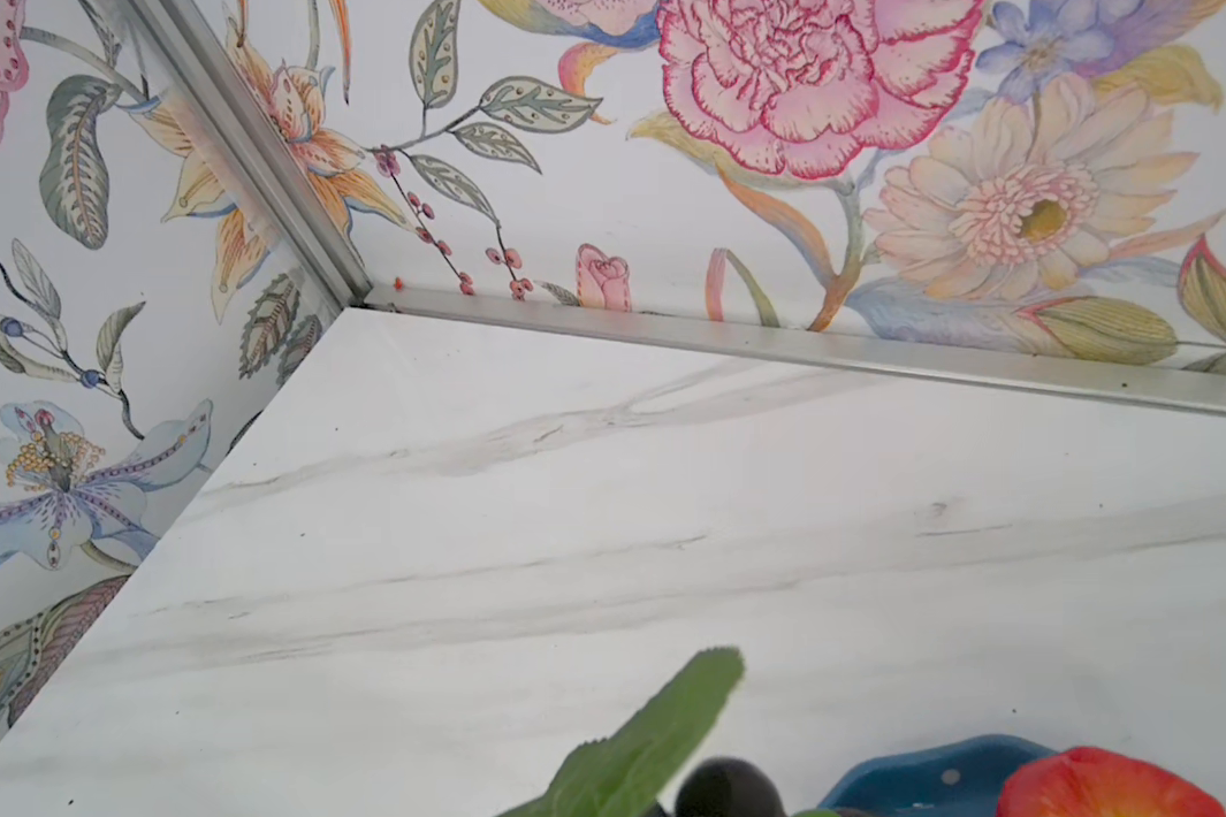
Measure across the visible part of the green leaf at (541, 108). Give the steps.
Real size ~ 6.3 cm
Edge pixels: (487, 89), (583, 123)
Size in the image = sqrt((583 - 487)**2 + (123 - 89)**2) = 102 px
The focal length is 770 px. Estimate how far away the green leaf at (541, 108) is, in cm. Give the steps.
Depth = focal length * real size / size in the image = 770 * 6.3 / 102 = 47.6 cm
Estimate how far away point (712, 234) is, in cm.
47.1
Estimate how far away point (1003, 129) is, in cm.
35.0
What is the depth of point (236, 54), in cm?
54.6
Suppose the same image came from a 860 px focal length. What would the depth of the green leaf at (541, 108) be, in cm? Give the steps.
Depth = focal length * real size / size in the image = 860 * 6.3 / 102 = 53.1 cm
